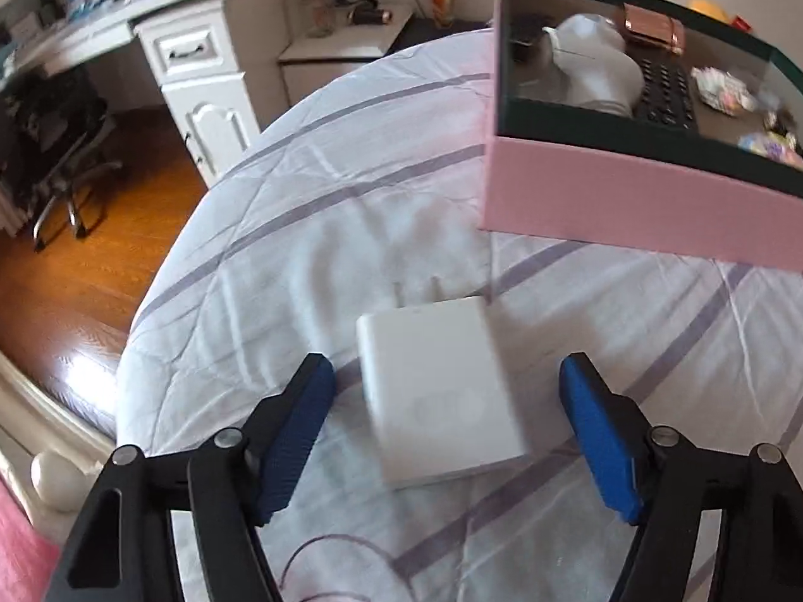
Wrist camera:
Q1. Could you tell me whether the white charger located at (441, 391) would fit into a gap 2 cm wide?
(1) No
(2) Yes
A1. (1)

